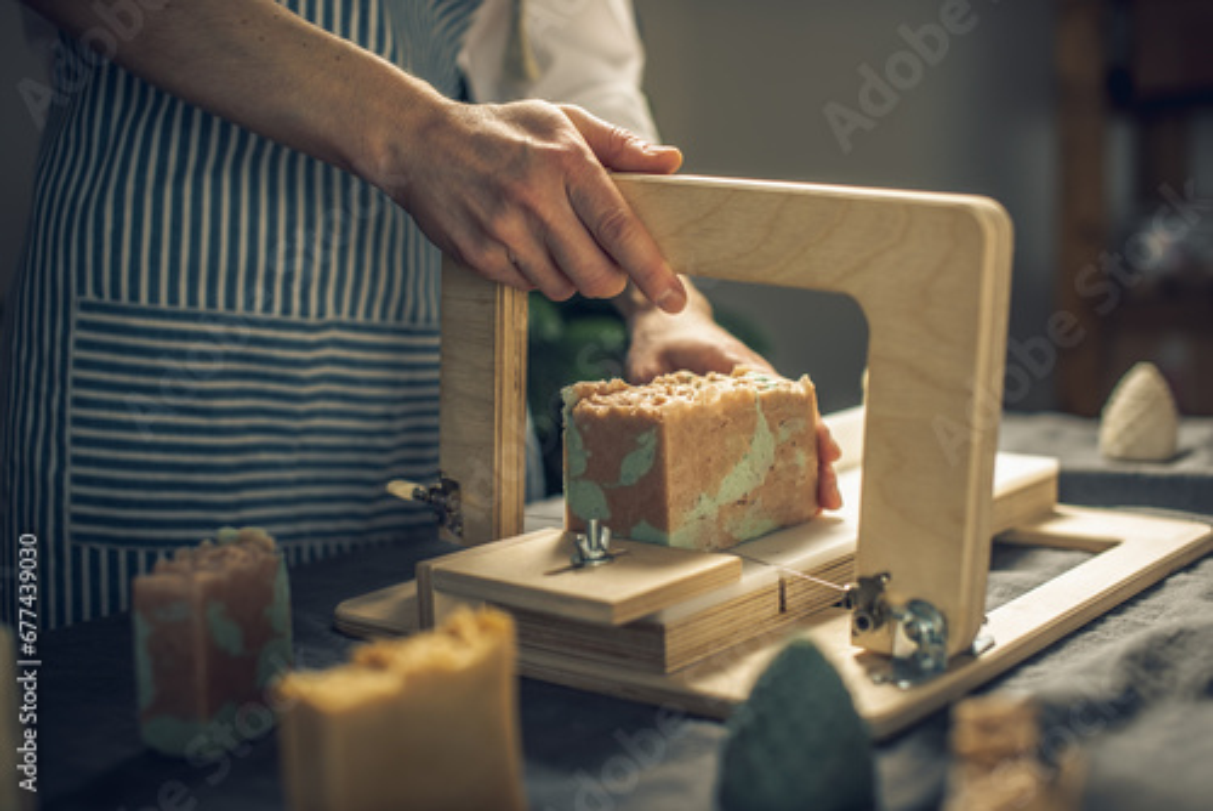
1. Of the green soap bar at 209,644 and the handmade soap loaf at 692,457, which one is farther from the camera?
the handmade soap loaf
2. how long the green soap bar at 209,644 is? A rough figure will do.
~0.09 meters
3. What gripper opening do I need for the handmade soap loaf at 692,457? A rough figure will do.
~0.08 meters
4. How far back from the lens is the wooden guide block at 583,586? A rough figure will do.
~0.77 meters
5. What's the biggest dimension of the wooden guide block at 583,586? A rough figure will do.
~0.13 meters
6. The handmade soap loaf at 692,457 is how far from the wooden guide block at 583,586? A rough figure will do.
~0.11 meters
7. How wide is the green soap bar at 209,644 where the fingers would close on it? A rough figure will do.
~0.06 meters
